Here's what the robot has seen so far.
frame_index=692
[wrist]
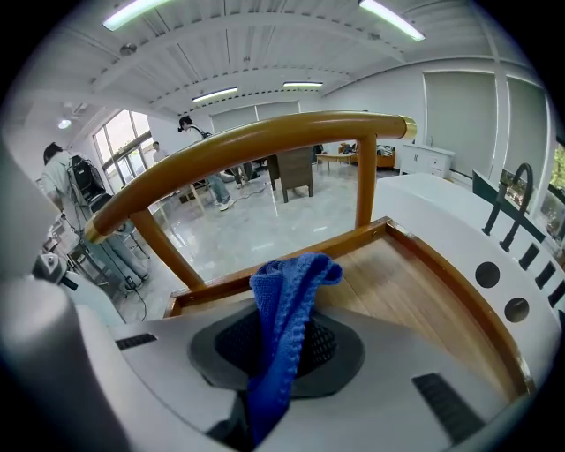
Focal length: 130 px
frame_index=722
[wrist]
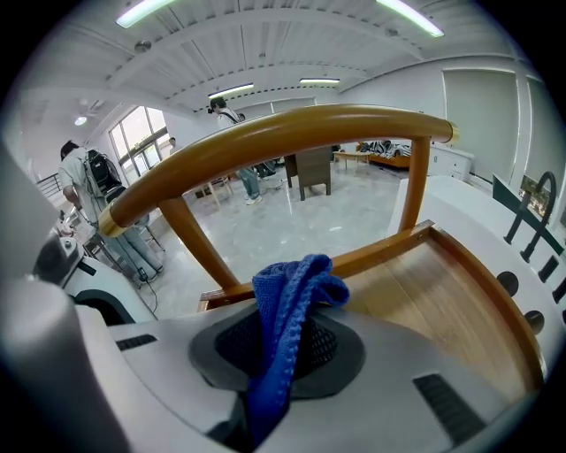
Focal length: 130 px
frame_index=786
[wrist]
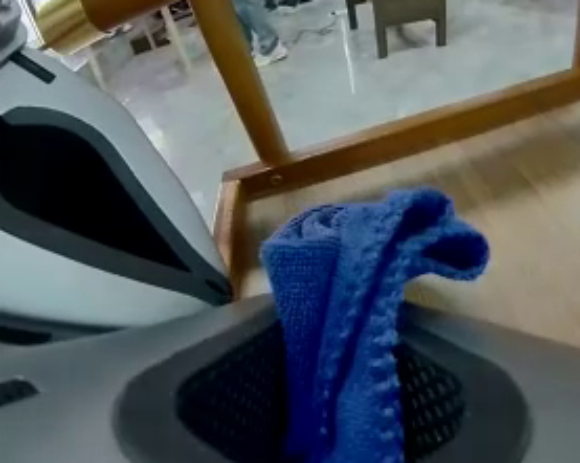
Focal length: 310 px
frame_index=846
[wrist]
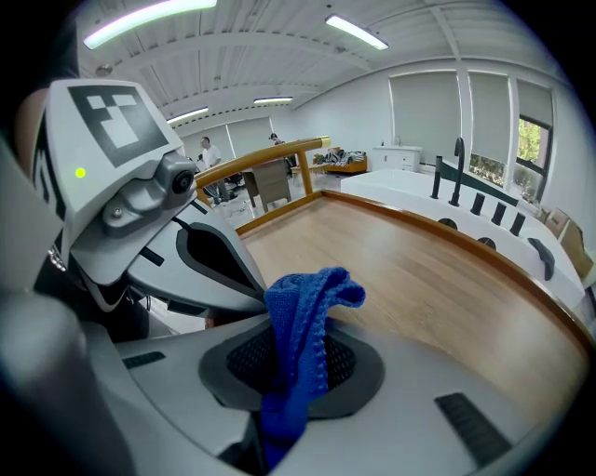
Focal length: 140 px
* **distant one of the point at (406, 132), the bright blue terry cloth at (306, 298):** the point at (406, 132)
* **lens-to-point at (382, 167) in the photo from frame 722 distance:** 2.872 m
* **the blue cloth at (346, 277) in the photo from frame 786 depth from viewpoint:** 0.082 m
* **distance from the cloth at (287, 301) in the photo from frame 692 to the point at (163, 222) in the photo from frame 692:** 3.335 m
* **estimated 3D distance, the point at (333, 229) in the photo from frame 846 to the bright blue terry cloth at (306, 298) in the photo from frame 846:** 0.160 m
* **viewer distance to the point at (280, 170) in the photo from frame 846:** 1.848 m
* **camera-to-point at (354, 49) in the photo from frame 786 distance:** 1.888 m
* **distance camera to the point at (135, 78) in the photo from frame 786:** 2.675 m
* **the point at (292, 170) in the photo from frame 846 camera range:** 3.393 m
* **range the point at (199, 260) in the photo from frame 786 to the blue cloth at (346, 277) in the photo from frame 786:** 0.051 m
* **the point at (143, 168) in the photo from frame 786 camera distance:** 0.108 m
